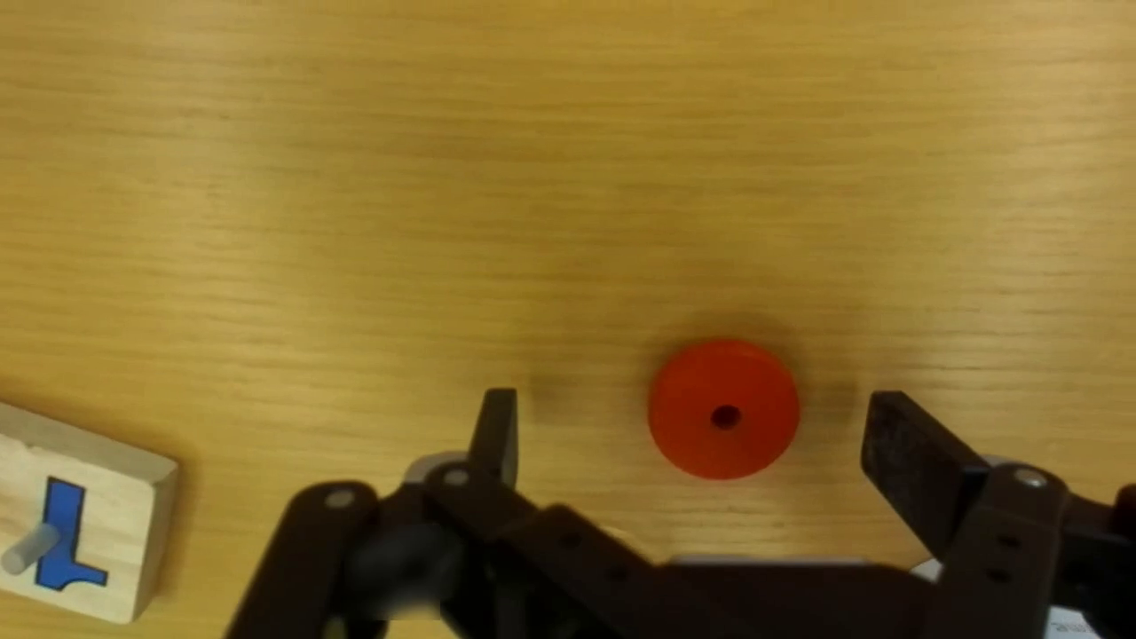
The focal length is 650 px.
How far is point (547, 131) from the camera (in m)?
0.148
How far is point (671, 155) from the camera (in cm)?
14.9
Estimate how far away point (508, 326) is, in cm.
16.5
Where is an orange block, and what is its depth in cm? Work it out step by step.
Pixel: (723, 390)
Edges: (648, 409), (800, 409)
Size in pixels = 800 - 648 = 152 px
Real size ~ 3.7 cm
Distance = focal length * real size / size in pixels = 650 * 3.7 / 152 = 15.8 cm
